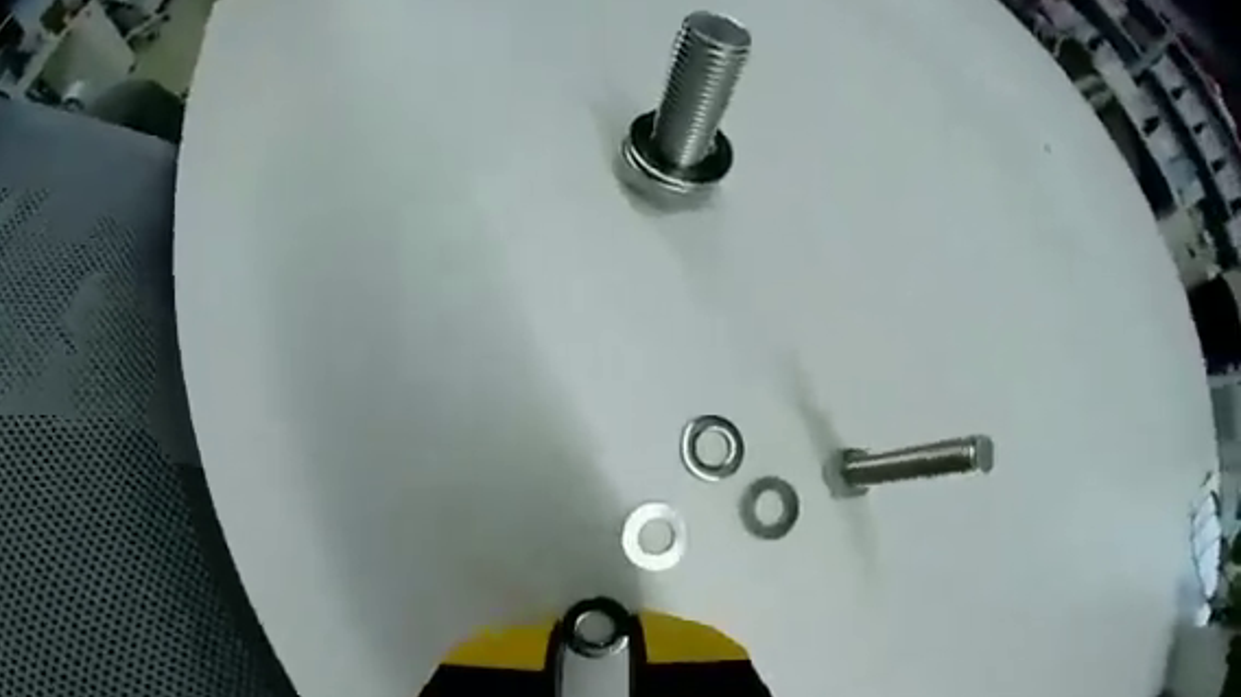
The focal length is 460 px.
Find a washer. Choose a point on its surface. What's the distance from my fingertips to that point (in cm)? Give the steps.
Where the fingertips would meet: pixel (613, 604), depth ≈ 12.8 cm
Washer: pixel (645, 514), depth ≈ 12.9 cm
Ahead = object depth - fingertip depth = 12.9 - 12.8 = 0.1 cm
Right of the fingertips ≈ 0.9 cm
Down from the fingertips ≈ -2.7 cm
Distance = √(ahead² + right² + down²) = √(0.1² + 0.9² + (-2.7)²) = 2.8 cm
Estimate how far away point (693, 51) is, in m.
0.086
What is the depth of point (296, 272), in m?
0.138
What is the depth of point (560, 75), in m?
0.155
